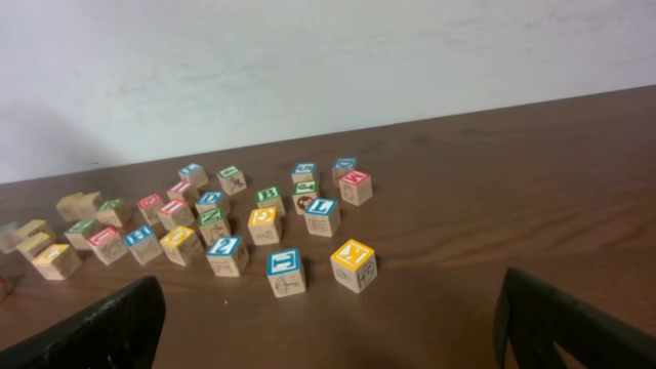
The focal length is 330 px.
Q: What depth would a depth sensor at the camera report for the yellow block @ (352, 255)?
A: Approx. 29.8 cm.
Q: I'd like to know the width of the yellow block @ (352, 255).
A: Approx. 2.9 cm.
